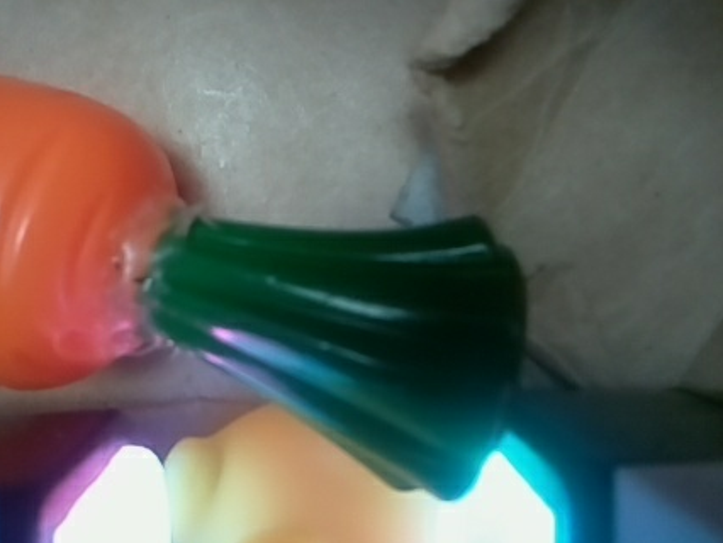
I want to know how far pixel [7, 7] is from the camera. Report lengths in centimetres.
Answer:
That's 6.4 centimetres.
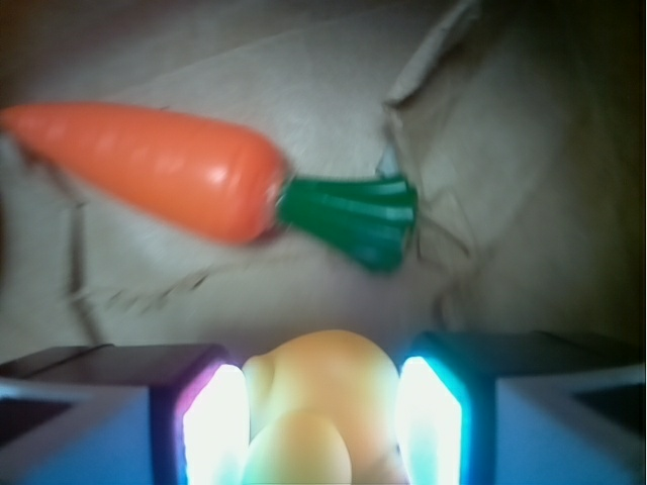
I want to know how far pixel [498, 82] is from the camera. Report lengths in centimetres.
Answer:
That's 8.3 centimetres.
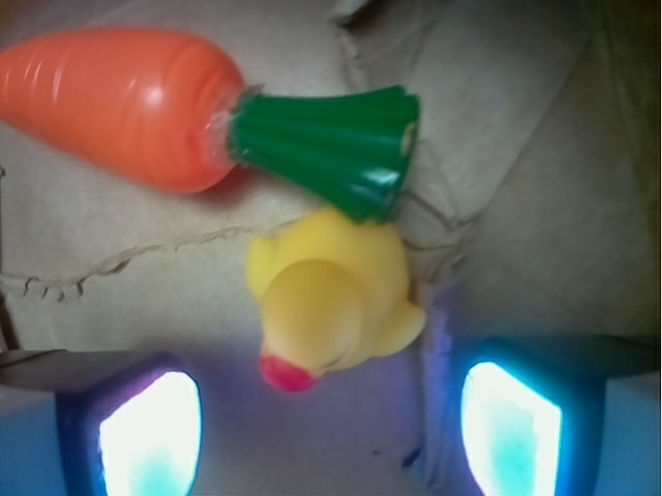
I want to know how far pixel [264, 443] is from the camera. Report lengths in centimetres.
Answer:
That's 8.0 centimetres.
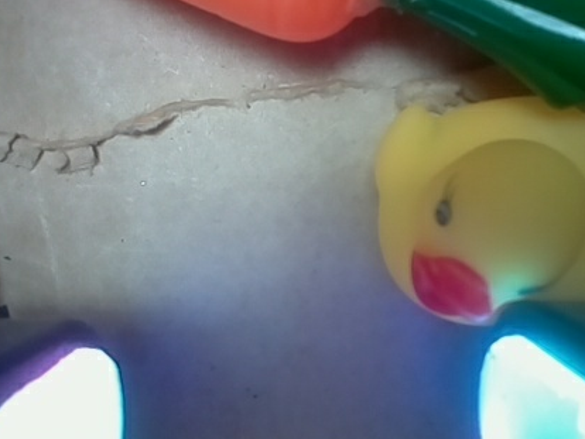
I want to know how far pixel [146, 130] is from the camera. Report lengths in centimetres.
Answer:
That's 7.8 centimetres.
